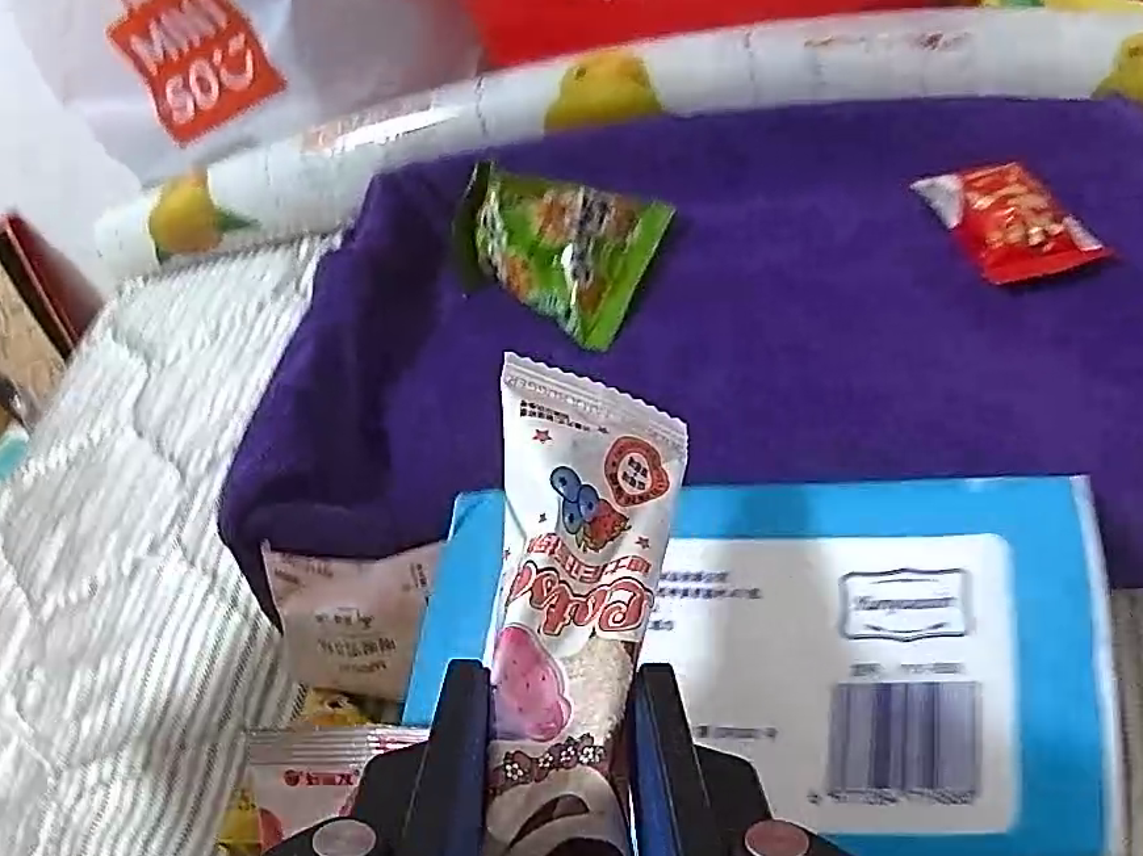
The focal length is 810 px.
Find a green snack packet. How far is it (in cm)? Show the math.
Pixel: (569, 248)
Opposite edges: (463, 200), (641, 283)
Span in pixels = √((641 − 463)² + (283 − 200)²) = 196 px
Real span ≈ 7.7 cm
Distance from the camera = focal length × real span / span in pixels = 810 × 7.7 / 196 = 31.8 cm
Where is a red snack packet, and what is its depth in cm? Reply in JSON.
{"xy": [1000, 213], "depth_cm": 25.8}
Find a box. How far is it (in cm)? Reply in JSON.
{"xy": [905, 651], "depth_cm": 14.8}
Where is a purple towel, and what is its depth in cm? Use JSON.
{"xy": [809, 319], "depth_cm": 28.1}
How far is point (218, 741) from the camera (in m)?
0.257
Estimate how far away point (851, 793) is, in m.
0.137
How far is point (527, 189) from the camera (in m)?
0.298
